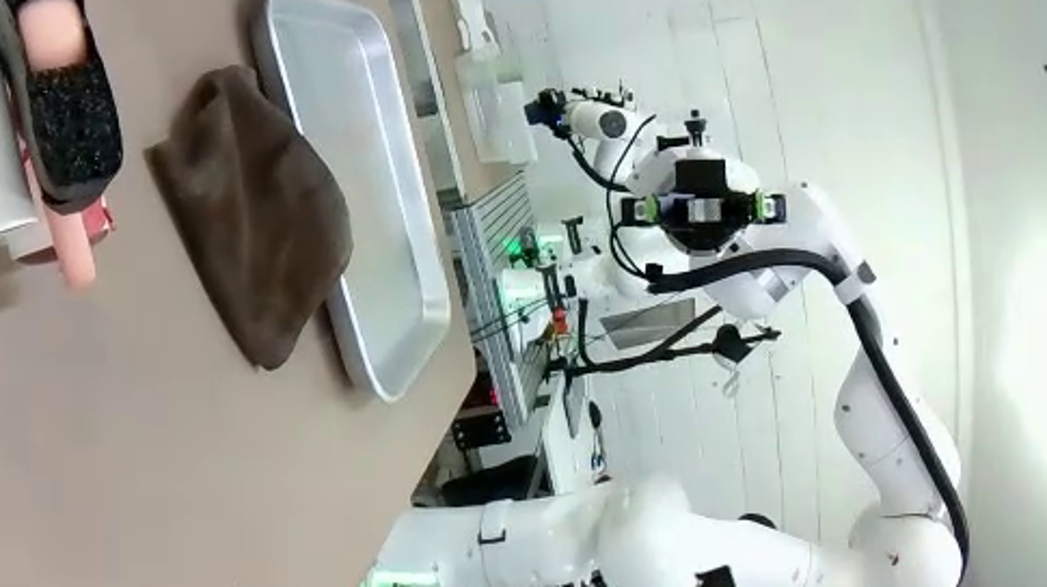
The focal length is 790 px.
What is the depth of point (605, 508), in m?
0.89
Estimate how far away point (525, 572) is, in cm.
89.7
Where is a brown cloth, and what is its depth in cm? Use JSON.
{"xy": [260, 210], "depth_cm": 49.8}
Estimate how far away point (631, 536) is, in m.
0.80
